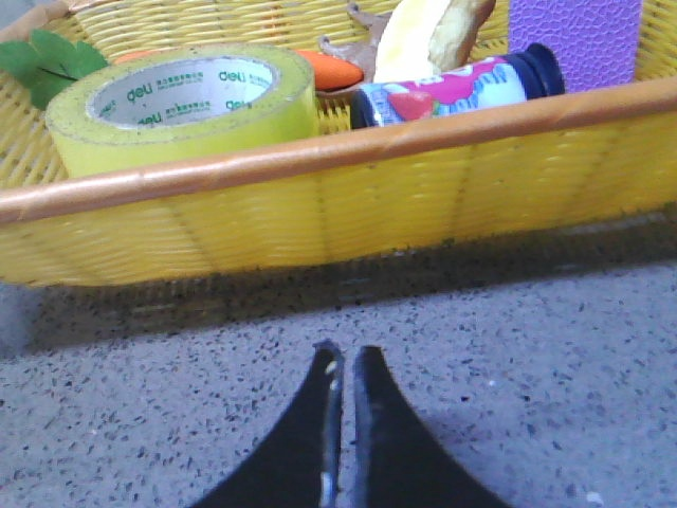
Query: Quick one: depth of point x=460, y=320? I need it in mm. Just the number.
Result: 178
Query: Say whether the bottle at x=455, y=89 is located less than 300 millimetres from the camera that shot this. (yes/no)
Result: Yes.
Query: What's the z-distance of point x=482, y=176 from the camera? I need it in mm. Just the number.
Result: 156
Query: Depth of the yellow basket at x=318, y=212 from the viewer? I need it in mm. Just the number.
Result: 161
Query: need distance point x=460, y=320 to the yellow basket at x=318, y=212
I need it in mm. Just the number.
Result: 62
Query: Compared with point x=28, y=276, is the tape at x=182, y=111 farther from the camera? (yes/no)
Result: Yes.
